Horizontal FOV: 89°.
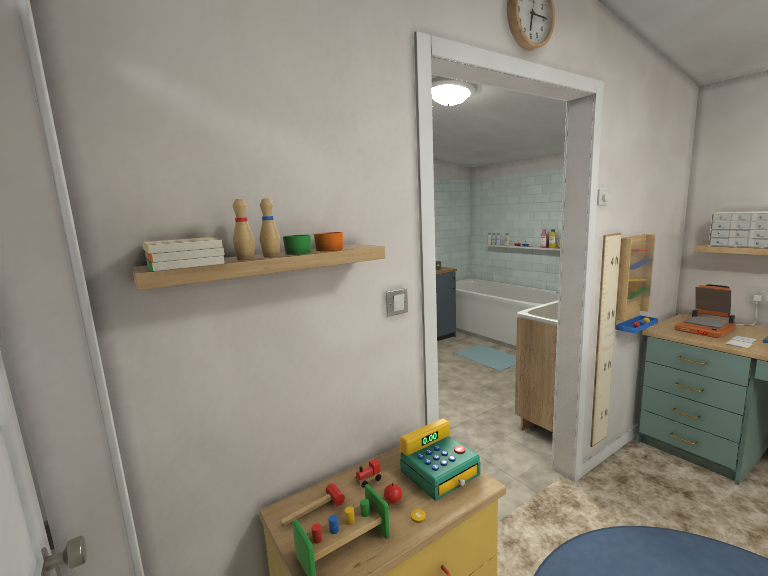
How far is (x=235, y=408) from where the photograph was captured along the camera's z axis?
3.484 ft

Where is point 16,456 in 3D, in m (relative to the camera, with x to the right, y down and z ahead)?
(-0.632, 0.290, 0.671)

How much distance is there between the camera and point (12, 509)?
0.617 meters

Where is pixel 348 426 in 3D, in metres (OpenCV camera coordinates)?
(-0.117, 0.455, 1.281)

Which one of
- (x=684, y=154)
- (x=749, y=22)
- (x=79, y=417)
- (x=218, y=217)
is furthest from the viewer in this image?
(x=684, y=154)

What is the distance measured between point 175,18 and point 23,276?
2.066ft

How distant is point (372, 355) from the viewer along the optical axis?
1.297m

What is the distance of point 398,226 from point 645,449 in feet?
7.610

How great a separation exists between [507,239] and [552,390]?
2.688 metres

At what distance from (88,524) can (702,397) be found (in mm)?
2754

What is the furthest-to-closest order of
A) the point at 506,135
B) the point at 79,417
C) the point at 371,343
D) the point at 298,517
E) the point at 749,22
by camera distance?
1. the point at 506,135
2. the point at 749,22
3. the point at 371,343
4. the point at 298,517
5. the point at 79,417

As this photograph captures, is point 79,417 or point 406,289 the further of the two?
point 406,289

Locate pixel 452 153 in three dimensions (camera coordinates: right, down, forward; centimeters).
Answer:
(80.6, -158.3, 459.2)

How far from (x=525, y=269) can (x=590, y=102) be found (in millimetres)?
3107

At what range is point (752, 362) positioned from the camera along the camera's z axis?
6.516ft

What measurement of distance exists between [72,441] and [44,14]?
0.842m

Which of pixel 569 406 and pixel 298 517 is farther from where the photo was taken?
pixel 569 406

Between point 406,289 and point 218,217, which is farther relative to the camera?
point 406,289

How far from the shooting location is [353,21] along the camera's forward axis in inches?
43.37

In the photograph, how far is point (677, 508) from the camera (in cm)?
197.5

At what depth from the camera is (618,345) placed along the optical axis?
229.2 cm

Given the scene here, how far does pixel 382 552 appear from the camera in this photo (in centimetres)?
96.5

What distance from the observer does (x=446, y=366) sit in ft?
12.709
